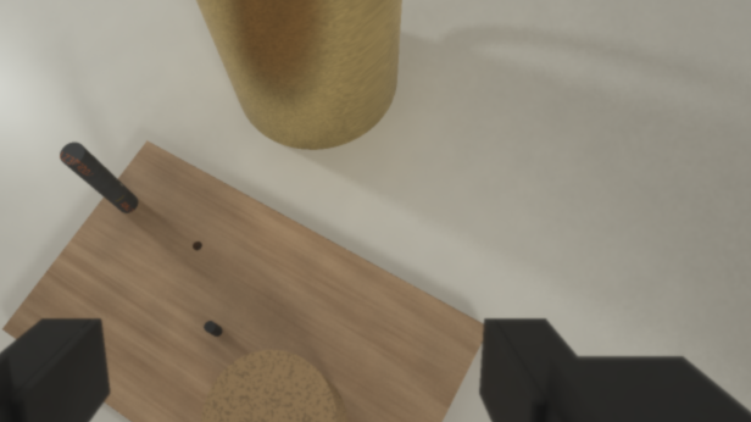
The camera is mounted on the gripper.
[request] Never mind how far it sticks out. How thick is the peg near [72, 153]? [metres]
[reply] approximately 0.011 metres
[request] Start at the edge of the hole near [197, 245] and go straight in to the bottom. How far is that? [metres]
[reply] approximately 0.006 metres
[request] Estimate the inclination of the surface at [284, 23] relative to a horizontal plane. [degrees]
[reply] approximately 90°
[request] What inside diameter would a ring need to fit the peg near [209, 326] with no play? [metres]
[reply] approximately 0.005 metres
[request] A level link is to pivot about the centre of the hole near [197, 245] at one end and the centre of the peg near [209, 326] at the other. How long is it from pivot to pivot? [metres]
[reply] approximately 0.044 metres
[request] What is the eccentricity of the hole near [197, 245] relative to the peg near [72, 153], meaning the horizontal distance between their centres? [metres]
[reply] approximately 0.046 metres
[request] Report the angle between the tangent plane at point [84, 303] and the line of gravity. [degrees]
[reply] approximately 90°
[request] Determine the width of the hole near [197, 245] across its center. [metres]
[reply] approximately 0.005 metres
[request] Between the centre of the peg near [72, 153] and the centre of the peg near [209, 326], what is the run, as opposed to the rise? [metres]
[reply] approximately 0.084 metres
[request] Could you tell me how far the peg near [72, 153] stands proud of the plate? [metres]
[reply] approximately 0.056 metres
